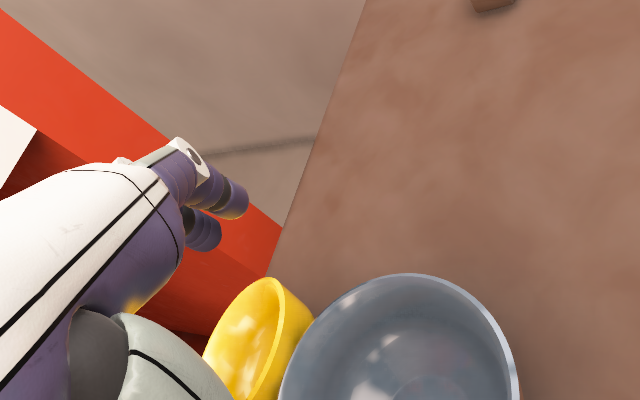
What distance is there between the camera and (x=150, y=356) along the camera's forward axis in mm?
80

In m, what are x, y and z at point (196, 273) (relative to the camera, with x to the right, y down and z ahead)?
(-0.143, 0.085, 0.661)

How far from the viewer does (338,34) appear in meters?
1.29

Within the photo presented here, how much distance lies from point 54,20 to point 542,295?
167.6 centimetres

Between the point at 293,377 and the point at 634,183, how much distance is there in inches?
6.53

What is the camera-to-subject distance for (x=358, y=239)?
0.32 meters

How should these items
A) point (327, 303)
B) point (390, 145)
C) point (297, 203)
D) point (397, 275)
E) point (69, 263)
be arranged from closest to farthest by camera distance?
point (69, 263), point (397, 275), point (327, 303), point (390, 145), point (297, 203)

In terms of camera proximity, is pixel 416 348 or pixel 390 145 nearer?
pixel 416 348

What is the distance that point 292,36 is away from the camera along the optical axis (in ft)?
4.42

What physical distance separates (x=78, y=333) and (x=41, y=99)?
39.8cm

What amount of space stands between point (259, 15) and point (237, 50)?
16.5 centimetres

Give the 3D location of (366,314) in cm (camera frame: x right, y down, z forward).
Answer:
(2.0, 4.9, 24.6)

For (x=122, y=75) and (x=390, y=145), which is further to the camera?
(x=122, y=75)

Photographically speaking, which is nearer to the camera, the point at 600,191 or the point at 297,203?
the point at 600,191

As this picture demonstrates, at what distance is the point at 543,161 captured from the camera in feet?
0.90

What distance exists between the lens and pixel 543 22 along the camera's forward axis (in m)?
0.32

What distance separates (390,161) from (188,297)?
0.54 metres

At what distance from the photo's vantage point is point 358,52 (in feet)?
1.35

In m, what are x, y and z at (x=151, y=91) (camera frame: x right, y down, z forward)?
(-0.524, -0.338, 1.777)

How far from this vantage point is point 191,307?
857 mm

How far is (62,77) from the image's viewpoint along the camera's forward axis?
0.44 metres

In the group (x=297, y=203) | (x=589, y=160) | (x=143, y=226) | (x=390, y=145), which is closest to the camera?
(x=143, y=226)

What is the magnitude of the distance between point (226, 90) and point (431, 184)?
1.41m
